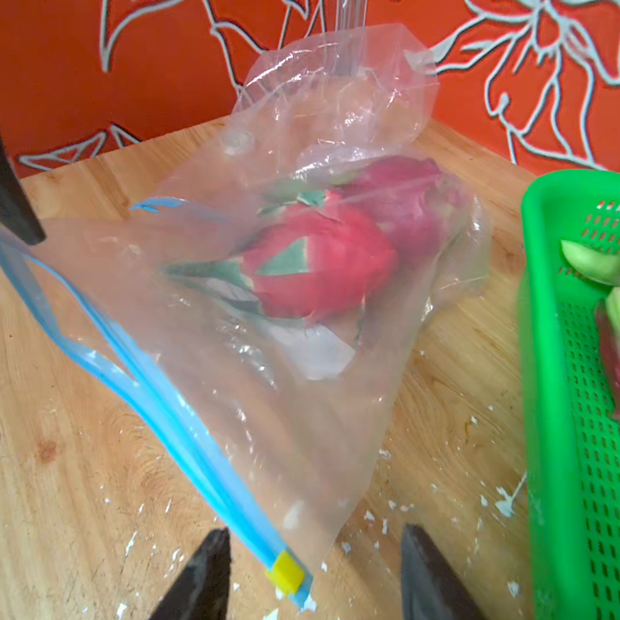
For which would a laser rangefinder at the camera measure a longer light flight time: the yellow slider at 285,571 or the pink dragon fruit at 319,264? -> the pink dragon fruit
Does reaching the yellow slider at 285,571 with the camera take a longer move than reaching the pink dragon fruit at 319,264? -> no
